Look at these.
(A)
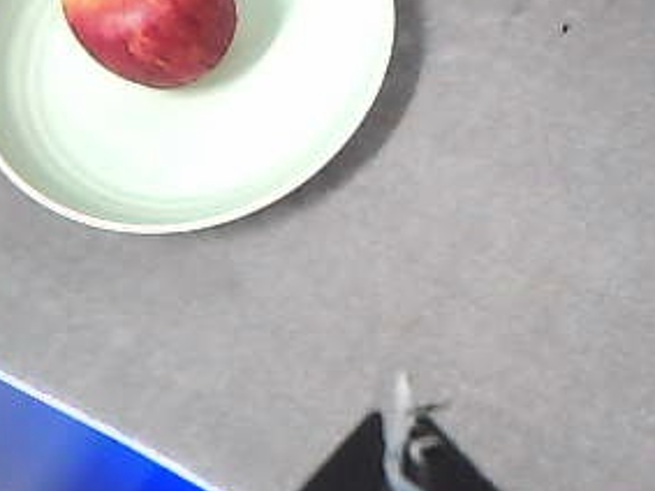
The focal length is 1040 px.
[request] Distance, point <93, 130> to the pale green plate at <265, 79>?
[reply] approx 8.3 cm
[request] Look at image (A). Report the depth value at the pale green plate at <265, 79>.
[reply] Roughly 49.3 cm.
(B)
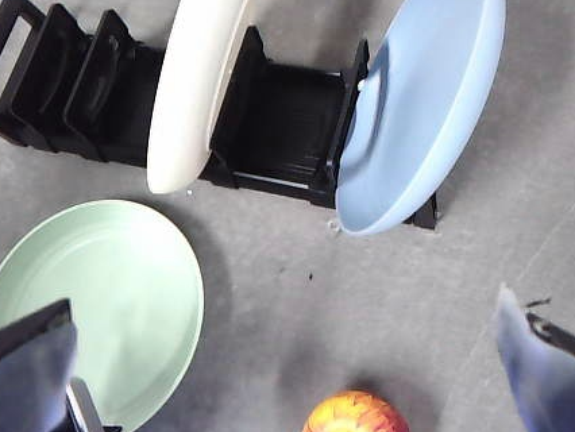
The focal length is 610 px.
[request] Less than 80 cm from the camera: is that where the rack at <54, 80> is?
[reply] Yes.
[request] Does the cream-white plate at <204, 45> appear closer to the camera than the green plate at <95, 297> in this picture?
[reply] Yes.
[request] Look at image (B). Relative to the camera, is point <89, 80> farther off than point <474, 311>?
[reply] Yes.
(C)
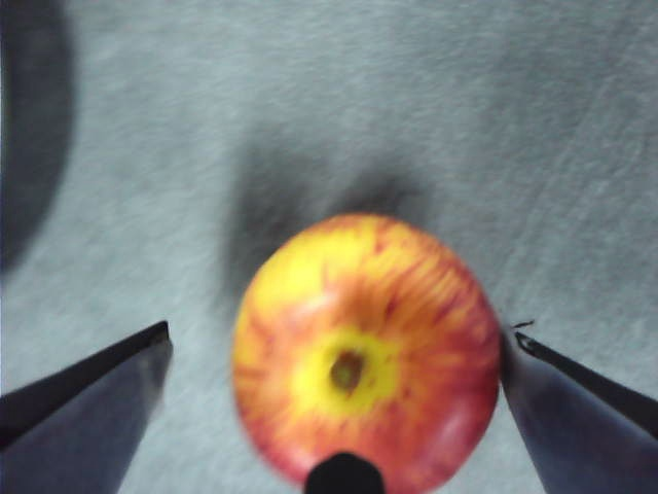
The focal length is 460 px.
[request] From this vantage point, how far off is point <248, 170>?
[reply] Roughly 17.0 cm.
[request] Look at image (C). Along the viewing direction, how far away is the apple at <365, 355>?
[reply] 10.8 cm or so.
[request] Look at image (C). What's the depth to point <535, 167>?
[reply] Close to 16.9 cm.
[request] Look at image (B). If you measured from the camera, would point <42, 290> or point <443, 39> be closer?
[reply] It looks like point <443, 39> is nearer.
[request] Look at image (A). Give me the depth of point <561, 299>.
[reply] The depth is 43.6 cm.
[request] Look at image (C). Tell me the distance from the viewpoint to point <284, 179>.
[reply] Roughly 17.0 cm.
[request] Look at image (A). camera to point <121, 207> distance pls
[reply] Roughly 47.6 cm.
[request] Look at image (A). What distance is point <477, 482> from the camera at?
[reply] I'd say 10.7 cm.
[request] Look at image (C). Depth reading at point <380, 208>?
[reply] Around 17.0 cm.
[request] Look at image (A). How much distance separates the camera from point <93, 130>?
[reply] About 49.6 cm from the camera.
